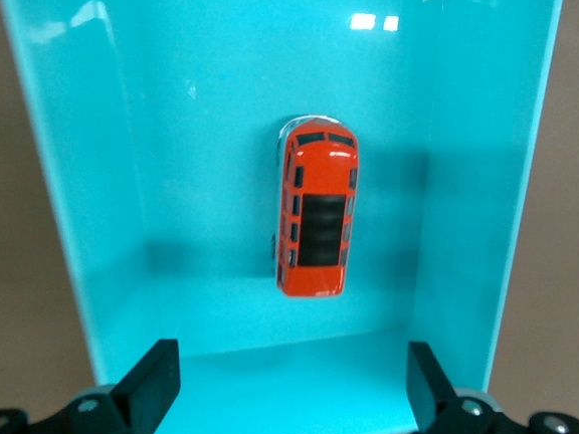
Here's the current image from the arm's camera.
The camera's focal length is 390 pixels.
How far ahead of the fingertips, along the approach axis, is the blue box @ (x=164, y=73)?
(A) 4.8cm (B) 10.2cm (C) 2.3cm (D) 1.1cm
B
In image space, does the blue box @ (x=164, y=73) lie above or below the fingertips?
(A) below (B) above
B
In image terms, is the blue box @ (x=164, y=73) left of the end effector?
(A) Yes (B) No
A
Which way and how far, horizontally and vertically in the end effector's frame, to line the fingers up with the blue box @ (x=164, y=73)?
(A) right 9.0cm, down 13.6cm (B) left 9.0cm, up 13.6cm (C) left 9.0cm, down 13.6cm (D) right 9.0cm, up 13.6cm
B
